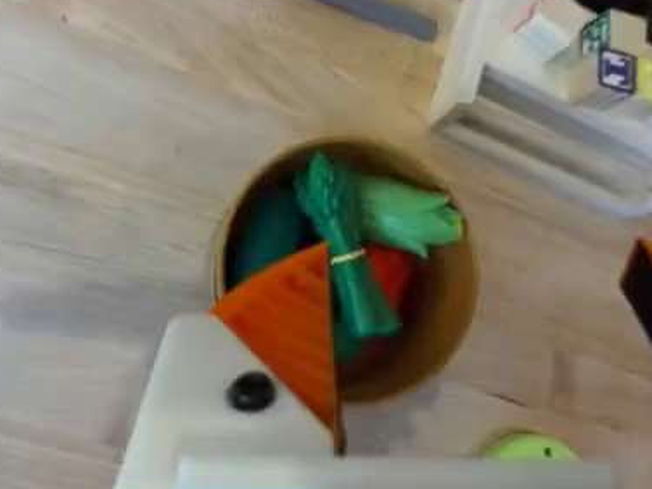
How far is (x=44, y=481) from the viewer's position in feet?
1.133

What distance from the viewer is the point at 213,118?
1.342ft

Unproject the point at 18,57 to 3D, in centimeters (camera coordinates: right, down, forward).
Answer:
(-18.4, -11.2, 37.7)

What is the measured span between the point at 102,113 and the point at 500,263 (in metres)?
0.289

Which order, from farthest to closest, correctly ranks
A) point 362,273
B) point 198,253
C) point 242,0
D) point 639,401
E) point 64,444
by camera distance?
point 639,401, point 242,0, point 198,253, point 64,444, point 362,273

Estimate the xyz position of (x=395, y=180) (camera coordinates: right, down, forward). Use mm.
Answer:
(38, -36, 349)

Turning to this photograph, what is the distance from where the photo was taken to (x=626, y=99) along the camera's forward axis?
42.4 centimetres

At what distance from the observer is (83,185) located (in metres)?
0.377

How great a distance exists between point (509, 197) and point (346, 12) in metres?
0.180

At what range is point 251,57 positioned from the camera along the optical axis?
42.4 centimetres

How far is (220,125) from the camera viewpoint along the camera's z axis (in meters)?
0.410

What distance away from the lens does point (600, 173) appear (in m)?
0.463

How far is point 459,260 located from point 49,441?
0.248 metres

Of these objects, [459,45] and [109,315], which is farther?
[459,45]

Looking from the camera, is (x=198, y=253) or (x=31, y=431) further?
(x=198, y=253)

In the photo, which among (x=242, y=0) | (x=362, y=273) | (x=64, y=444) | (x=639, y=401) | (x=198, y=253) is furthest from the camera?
(x=639, y=401)

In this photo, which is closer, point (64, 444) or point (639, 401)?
point (64, 444)

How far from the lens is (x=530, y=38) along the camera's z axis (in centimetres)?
41.8

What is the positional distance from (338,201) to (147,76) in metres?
0.164

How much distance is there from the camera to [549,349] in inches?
18.02

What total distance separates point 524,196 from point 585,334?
11.2 centimetres

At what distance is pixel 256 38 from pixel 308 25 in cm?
4.0

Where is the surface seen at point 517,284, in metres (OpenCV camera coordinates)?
(0.140, 0.029, 0.459)
